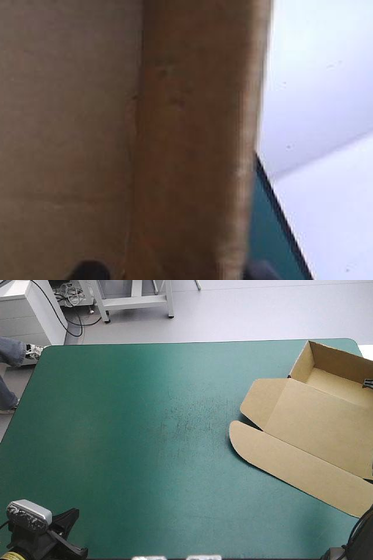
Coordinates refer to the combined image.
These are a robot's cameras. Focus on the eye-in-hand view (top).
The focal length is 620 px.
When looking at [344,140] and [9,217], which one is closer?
[9,217]

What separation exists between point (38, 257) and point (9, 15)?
6.7 centimetres

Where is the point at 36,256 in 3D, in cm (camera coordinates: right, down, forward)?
(-4.2, 3.3, 17.4)

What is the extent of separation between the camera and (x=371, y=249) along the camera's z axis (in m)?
0.228

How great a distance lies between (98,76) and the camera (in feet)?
0.559

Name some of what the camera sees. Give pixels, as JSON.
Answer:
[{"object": "upright wall", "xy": [197, 121]}]

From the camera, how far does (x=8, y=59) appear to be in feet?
0.545

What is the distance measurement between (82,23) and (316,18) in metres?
0.093

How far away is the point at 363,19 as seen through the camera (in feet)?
0.743

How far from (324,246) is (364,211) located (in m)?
0.020

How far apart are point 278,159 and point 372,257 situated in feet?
0.165

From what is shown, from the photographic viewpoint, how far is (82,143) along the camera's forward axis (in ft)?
0.564

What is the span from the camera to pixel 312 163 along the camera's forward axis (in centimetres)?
22.3

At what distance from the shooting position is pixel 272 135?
0.722 feet

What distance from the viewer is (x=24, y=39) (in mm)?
166

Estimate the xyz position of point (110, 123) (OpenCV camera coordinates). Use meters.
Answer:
(-0.021, -0.005, 0.173)

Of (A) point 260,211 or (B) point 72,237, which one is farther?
(A) point 260,211
